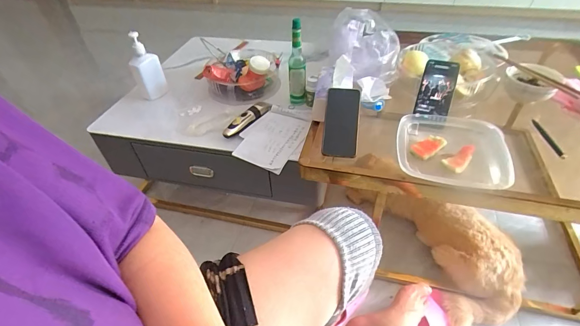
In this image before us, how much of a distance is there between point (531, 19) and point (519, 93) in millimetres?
1976

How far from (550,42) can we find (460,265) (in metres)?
0.845

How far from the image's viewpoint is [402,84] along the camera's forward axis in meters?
0.875

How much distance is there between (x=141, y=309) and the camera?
0.242 meters

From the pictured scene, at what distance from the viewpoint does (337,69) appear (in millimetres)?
738

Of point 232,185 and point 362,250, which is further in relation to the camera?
point 232,185

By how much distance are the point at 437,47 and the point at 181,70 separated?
92.2 cm

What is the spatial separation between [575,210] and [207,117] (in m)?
0.873

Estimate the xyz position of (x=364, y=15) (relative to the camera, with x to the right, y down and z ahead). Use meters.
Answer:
(0.208, -0.412, 0.863)

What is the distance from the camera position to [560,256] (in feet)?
3.076

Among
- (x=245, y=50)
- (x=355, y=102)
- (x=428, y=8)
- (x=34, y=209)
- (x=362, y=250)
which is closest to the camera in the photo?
(x=34, y=209)

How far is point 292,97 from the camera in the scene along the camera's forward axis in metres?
0.956

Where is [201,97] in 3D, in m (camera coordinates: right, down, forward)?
(-0.292, -0.217, 1.026)

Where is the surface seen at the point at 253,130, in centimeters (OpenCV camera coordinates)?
(-10.0, -8.9, 85.2)

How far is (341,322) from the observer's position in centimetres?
77.0

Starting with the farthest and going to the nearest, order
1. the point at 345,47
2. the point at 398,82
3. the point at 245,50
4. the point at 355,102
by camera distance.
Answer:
the point at 245,50
the point at 345,47
the point at 398,82
the point at 355,102

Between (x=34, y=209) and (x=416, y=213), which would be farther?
(x=416, y=213)

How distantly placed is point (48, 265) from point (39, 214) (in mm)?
34

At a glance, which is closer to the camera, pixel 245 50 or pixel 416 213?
pixel 416 213

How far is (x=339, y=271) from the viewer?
413 millimetres

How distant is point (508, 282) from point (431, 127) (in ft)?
1.491

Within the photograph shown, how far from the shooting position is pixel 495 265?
79.0 cm

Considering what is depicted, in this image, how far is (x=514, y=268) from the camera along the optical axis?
78.6 cm
